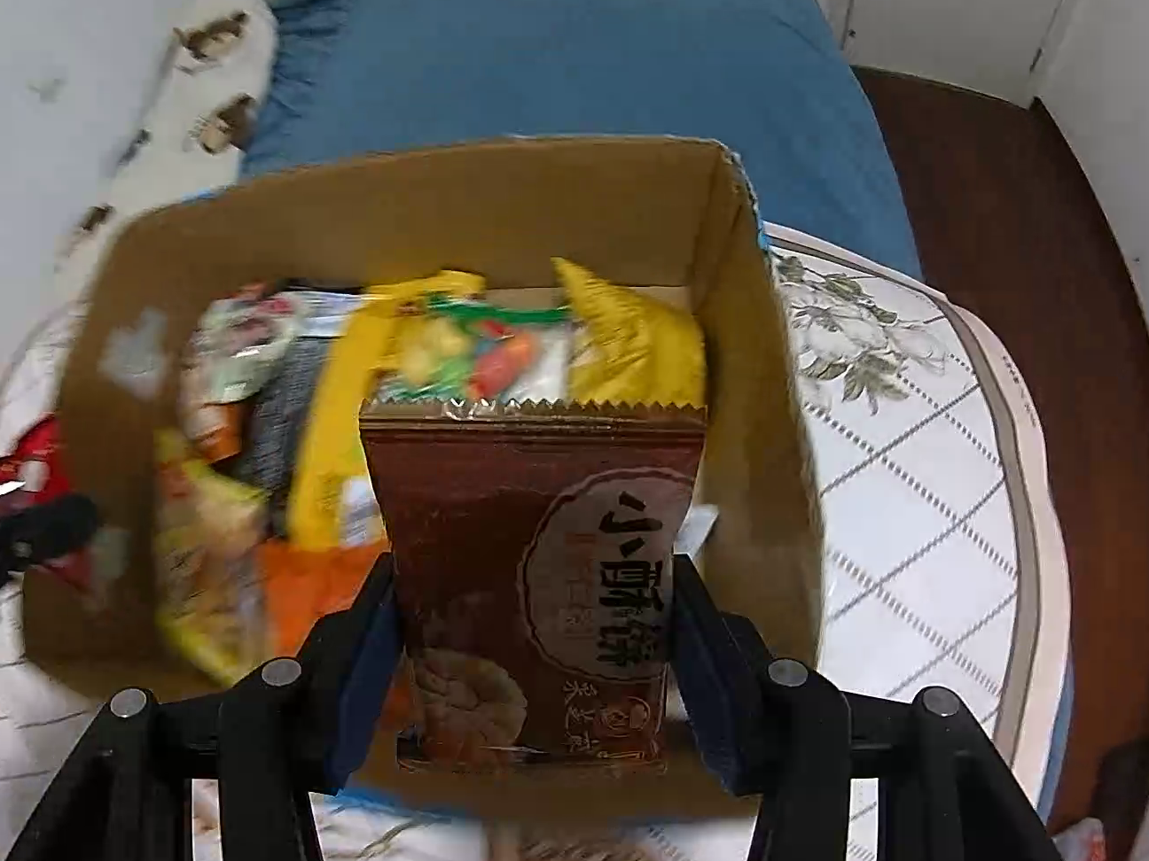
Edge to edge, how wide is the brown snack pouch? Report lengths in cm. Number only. 5.2
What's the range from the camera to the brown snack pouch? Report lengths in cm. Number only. 9.5
